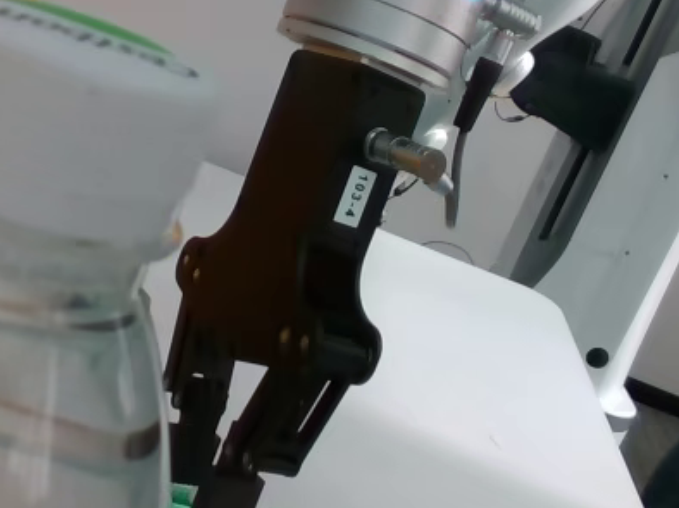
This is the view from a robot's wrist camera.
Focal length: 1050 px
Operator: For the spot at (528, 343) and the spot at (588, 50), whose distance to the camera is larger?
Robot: spot at (588, 50)
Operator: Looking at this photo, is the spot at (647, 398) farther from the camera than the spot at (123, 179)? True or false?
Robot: true
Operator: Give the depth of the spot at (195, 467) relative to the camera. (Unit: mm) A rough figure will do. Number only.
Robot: 331
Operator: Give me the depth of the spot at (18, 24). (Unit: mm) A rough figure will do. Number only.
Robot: 102
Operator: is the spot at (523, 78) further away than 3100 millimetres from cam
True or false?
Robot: false
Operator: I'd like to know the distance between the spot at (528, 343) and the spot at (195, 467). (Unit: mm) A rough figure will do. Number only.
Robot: 347
